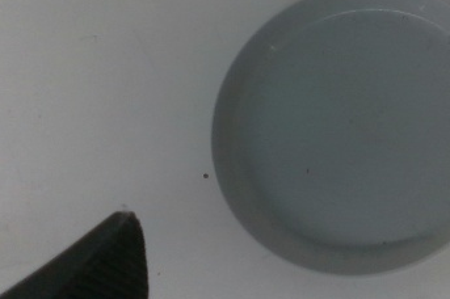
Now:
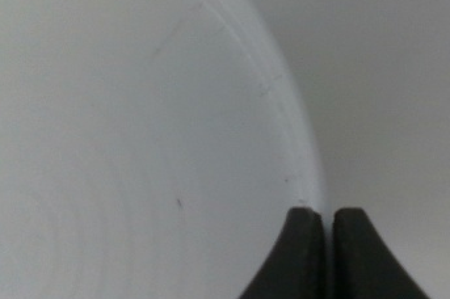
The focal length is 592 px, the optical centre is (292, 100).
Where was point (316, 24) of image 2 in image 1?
out of view
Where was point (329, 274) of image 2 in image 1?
on the gripper
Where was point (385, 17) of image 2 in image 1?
out of view
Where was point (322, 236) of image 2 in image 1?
on the gripper
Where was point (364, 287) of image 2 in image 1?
on the gripper
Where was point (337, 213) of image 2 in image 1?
on the gripper
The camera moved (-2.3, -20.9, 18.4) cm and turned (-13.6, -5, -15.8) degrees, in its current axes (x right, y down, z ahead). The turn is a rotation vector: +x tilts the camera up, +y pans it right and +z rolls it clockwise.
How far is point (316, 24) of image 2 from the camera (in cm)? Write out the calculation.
In image 1: out of view, so can't triangulate
Estimated depth ≈ 24.8 cm
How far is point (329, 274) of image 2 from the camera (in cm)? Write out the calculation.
In image 1: it moves with the camera, so can't triangulate
Estimated depth ≈ 11.3 cm
